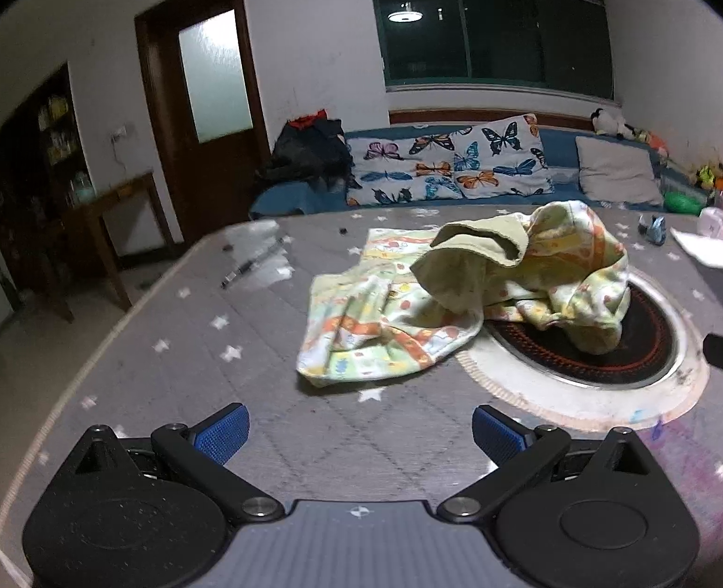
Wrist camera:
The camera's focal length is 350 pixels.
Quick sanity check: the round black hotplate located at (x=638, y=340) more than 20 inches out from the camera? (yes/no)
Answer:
No
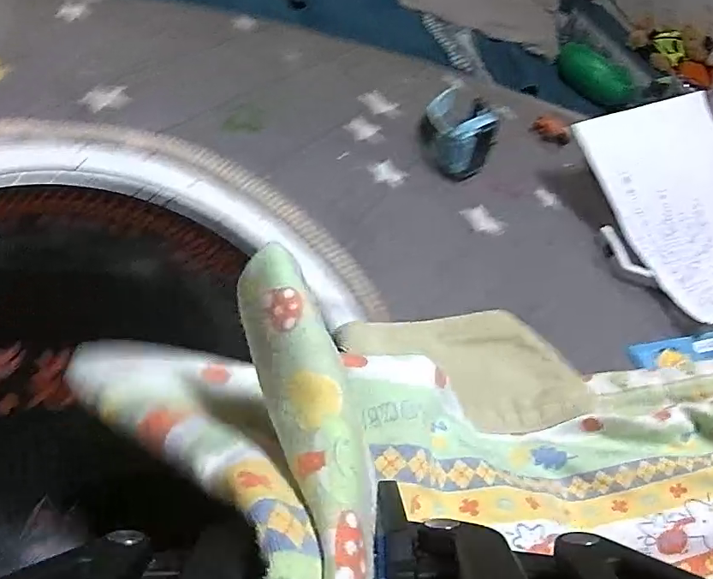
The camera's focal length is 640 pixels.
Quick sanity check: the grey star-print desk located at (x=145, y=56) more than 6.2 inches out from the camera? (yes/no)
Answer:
Yes
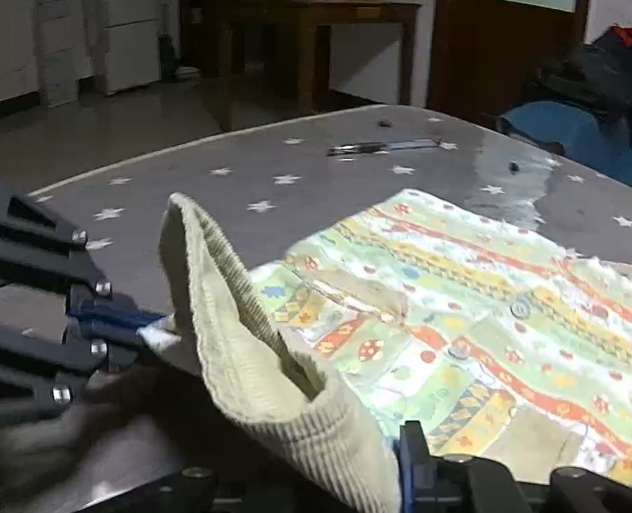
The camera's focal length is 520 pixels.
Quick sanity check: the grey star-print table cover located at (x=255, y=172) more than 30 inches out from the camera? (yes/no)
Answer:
No
